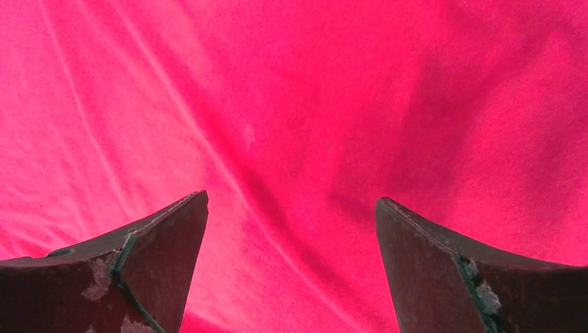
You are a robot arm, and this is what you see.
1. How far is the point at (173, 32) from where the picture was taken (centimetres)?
18.9
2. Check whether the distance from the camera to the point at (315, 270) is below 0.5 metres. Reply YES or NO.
YES
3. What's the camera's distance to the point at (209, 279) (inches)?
8.6
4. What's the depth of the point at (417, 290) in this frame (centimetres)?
9.8
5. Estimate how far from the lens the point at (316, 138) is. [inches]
6.7
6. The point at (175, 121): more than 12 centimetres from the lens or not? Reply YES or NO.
YES
